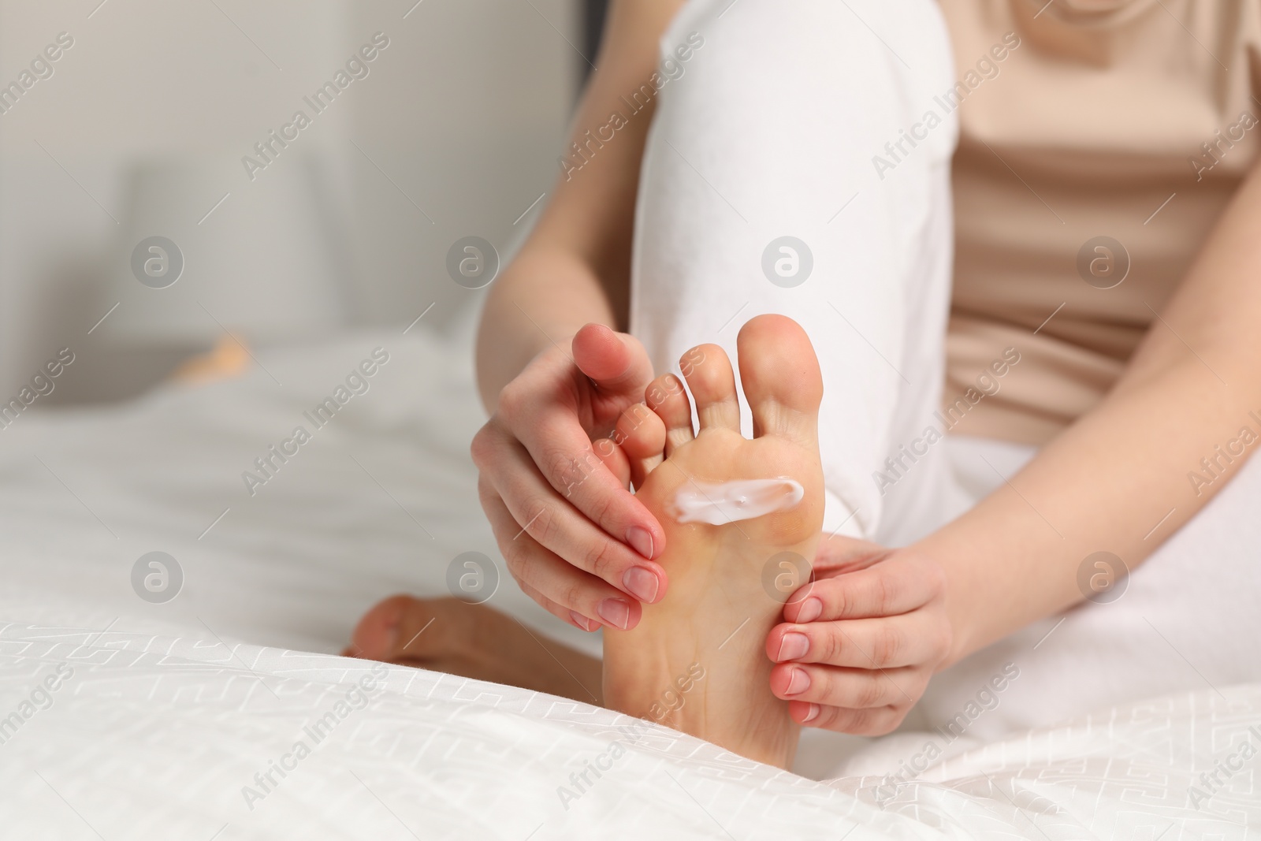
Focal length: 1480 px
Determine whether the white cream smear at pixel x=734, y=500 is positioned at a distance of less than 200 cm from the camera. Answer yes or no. Yes
